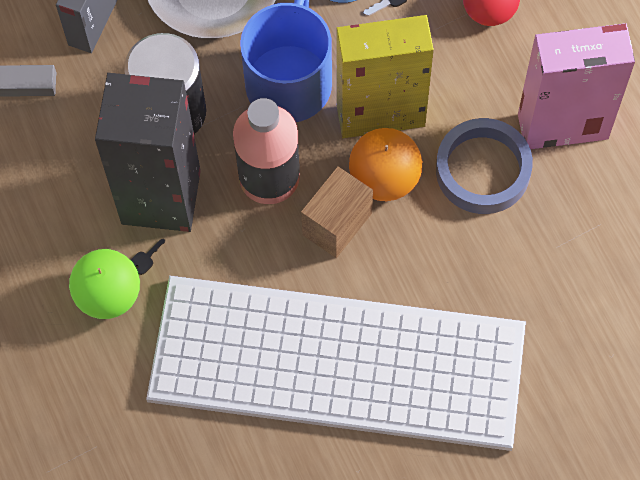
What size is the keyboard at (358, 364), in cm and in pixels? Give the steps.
Real size ≈ 35.6 cm
Opposite edges: (158, 338), (518, 386)
Size in pixels = √((518 - 158)² + (386 - 338)²) = 363 px
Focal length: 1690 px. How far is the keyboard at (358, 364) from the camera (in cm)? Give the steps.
Depth = focal length × real size / size in pixels = 1690 × 35.6 / 363 = 165.7 cm
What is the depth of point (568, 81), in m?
1.623
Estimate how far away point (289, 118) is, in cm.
165.2
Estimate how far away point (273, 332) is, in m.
1.673
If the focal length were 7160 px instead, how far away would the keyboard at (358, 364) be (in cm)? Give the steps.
Depth = focal length × real size / size in pixels = 7160 × 35.6 / 363 = 702.2 cm
